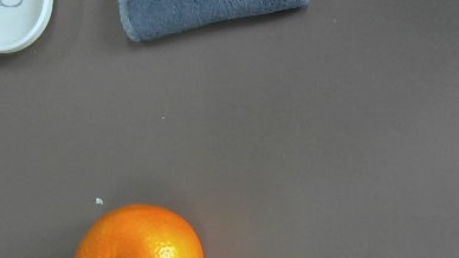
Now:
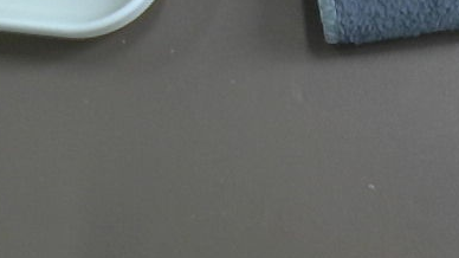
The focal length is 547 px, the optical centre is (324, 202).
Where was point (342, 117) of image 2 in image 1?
[146, 81]
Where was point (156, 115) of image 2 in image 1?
[53, 90]
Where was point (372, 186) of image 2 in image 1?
[163, 117]
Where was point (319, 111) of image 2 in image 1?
[135, 79]
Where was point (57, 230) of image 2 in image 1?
[9, 156]
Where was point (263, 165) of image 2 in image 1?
[107, 111]
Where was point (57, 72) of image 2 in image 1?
[2, 72]
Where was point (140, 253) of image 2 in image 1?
[50, 164]
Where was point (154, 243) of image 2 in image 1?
[56, 158]
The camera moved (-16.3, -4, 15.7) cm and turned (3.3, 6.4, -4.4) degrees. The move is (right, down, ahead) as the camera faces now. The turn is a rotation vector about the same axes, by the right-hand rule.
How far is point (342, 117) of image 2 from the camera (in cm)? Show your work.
Match in image 1: (146, 81)
Lens distortion: small
With the camera's turn undone = (146, 81) rotated by (-3.3, -6.4, 4.4) degrees = (87, 93)
Disparity in x = 87 − 342 = -255 px
Pixels from centre = 87 − 324 = -237 px
Depth = (focal length × move right − pixels from centre × move ahead) / disparity = (547 × (-16.3) − (-237) × 15.7) / (-255) = (-8916.1 − (-3720.9)) / (-255) = -5195.2 / (-255) = 20.4 cm
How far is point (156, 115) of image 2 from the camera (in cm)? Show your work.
Match in image 1: (53, 90)
Lens distortion: small
With the camera's turn undone = (53, 90) rotated by (-3.3, -6.4, 4.4) degrees = (-15, 93)
Disparity in x = -15 − 156 = -171 px
Pixels from centre = -15 − 324 = -339 px
Depth = (focal length × move right − pixels from centre × move ahead) / disparity = (547 × (-16.3) − (-339) × 15.7) / (-171) = (-8916.1 − (-5322.3)) / (-171) = -3593.8 / (-171) = 21.0 cm
